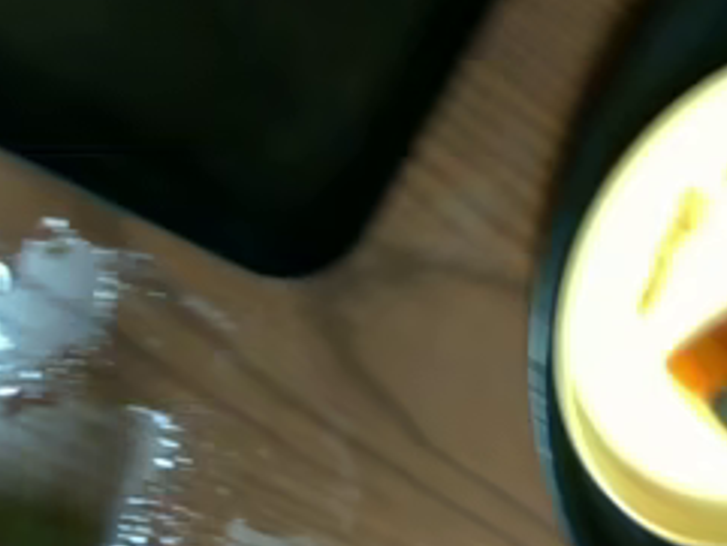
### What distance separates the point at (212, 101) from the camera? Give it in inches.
About 11.4 inches from the camera.

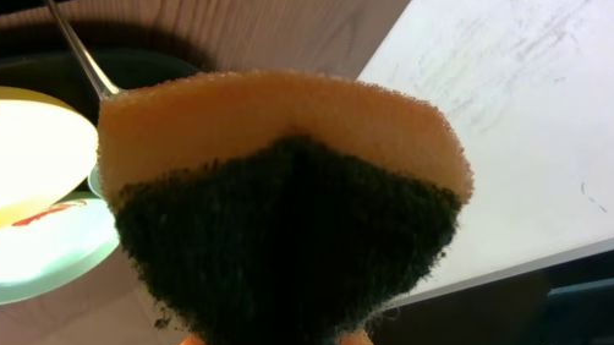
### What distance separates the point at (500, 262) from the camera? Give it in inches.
About 22.3 inches from the camera.

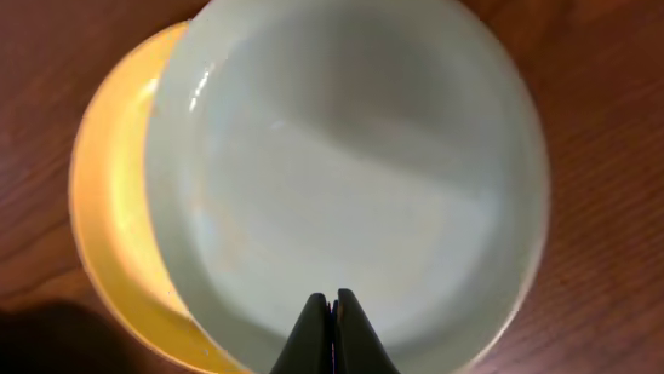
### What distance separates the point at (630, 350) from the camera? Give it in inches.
About 7.4 inches from the camera.

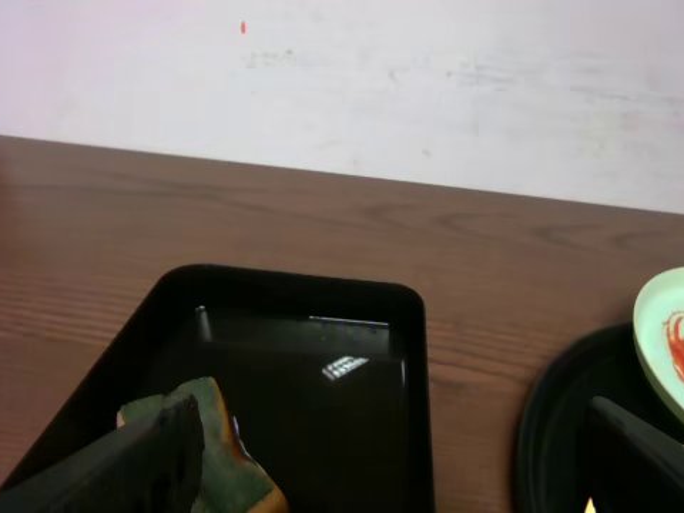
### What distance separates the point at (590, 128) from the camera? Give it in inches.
About 21.1 inches from the camera.

